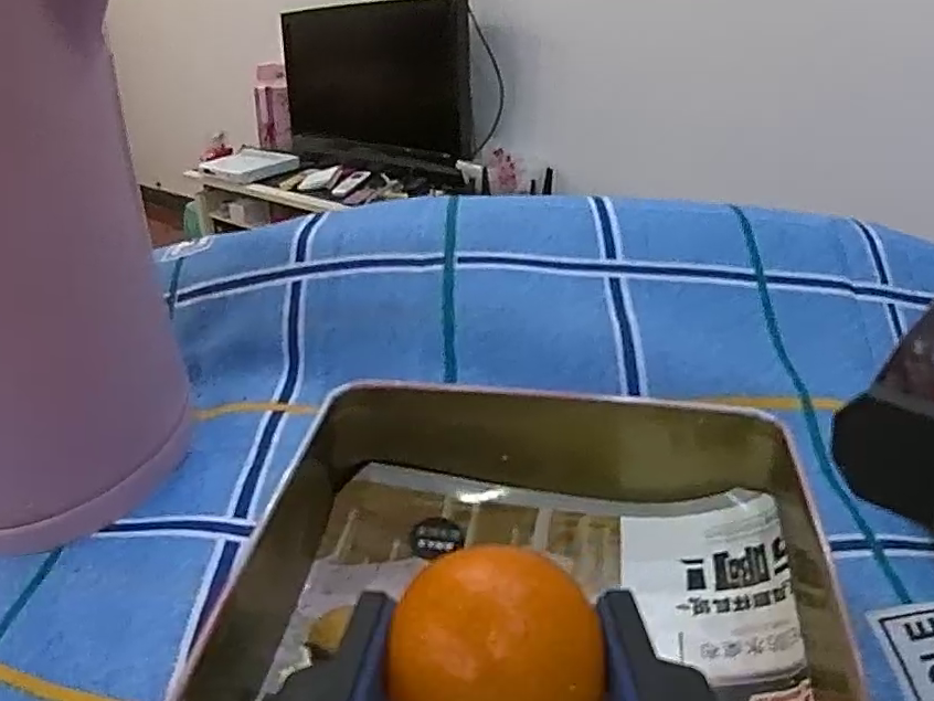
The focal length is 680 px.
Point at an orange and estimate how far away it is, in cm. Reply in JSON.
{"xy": [492, 649], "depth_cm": 9.5}
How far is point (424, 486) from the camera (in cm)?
23.9
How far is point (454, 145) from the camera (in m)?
1.615
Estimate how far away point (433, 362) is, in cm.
30.0
